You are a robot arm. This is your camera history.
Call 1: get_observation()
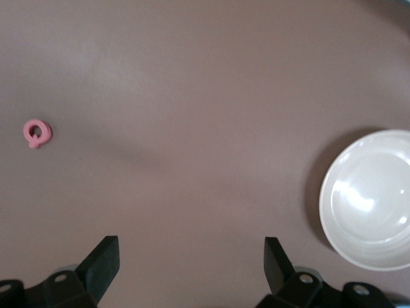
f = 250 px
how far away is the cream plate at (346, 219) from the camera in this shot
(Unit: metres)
0.361m
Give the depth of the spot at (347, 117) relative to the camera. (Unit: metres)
0.359m
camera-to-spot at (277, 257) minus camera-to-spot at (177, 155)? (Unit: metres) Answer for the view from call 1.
-0.229m
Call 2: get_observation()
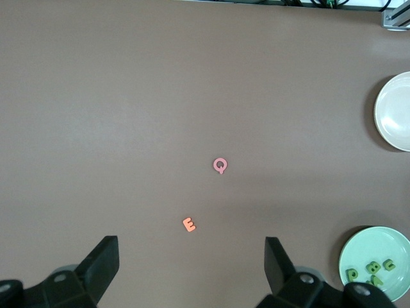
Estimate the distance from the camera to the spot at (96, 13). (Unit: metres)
0.597m
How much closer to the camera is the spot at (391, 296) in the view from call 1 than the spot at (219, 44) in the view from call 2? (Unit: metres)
0.228m
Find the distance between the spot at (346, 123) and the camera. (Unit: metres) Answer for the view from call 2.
0.631m
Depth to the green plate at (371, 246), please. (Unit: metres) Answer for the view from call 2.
0.635m
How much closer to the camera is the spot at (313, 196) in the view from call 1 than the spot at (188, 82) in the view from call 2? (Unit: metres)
0.244m
